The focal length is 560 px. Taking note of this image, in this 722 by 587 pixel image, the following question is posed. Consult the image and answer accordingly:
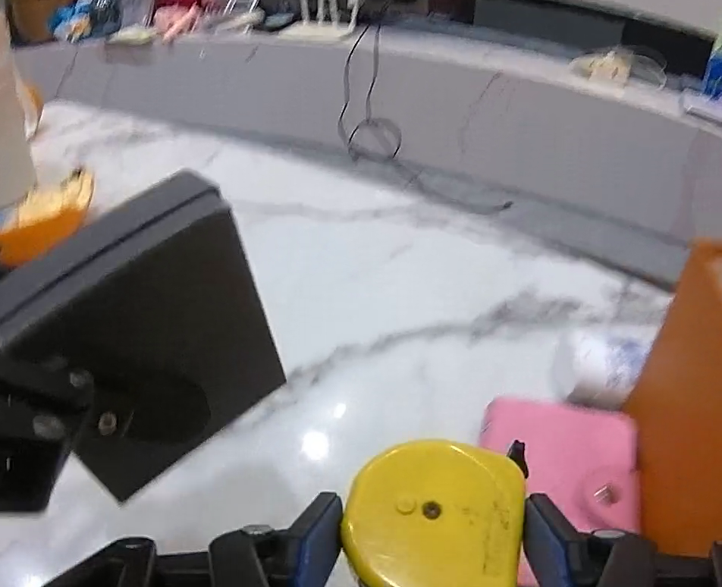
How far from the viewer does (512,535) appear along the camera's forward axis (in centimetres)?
11.3

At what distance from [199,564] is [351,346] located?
0.792 feet

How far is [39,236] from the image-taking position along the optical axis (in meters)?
0.400

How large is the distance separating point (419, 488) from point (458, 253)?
295 mm

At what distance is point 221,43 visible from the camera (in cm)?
150.9

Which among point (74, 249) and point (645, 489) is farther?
point (645, 489)

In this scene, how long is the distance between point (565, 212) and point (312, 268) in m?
1.045

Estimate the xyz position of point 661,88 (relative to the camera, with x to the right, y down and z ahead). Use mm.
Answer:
(727, -541, 1219)

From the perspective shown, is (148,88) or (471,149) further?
(148,88)

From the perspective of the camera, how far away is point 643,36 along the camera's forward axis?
1.232 meters

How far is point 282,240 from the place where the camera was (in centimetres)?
41.6

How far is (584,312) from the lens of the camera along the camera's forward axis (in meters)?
0.351

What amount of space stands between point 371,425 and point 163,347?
0.162 meters

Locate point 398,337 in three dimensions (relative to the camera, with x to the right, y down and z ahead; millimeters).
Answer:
(22, 25, 331)

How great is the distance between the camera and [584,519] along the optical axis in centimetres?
20.9

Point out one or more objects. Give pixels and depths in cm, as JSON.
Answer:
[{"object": "white-blue packet", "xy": [604, 360], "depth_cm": 27.6}, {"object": "yellow tape measure", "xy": [434, 531], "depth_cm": 11.5}, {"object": "orange bin", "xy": [703, 436], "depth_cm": 17.2}, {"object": "pink case", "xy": [559, 459], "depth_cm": 23.5}]

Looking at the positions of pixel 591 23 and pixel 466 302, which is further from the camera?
pixel 591 23

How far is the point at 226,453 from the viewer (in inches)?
10.39
